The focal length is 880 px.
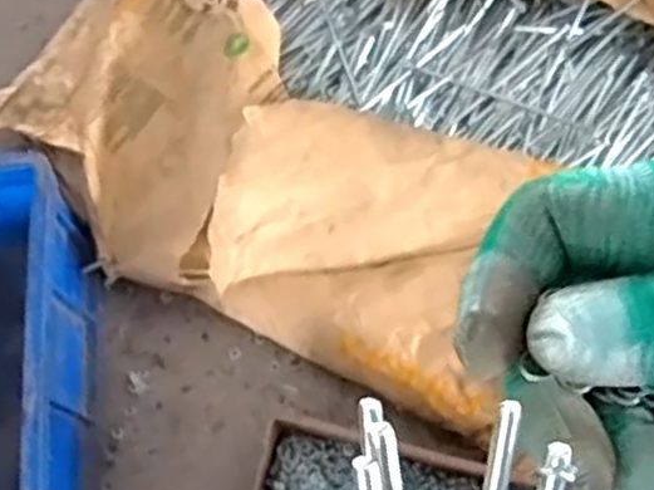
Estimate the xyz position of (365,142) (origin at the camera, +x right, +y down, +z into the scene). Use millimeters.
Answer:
(35, -89, 762)

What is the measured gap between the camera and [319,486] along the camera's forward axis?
0.747 metres

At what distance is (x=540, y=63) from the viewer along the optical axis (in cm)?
85.2

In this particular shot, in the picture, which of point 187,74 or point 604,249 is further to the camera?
point 187,74

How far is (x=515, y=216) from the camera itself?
0.227 meters

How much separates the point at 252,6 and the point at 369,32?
117 mm

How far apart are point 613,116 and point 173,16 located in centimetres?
43.4

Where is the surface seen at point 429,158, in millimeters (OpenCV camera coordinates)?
(91, -76, 772)

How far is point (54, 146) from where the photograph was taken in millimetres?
821

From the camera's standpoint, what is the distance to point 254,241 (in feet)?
2.583

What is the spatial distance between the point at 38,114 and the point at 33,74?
0.051 m

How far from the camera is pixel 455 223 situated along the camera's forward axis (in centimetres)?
77.0

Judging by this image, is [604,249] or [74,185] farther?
[74,185]

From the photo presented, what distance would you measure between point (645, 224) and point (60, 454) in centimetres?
61.6

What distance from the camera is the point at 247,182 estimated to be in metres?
0.767

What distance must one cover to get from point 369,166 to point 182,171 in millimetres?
172

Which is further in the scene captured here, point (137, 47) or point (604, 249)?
point (137, 47)

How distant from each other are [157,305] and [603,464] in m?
0.686

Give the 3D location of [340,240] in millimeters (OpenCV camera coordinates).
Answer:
(13, -4, 782)

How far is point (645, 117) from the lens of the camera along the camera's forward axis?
2.750 ft

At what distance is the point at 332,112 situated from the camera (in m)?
0.764
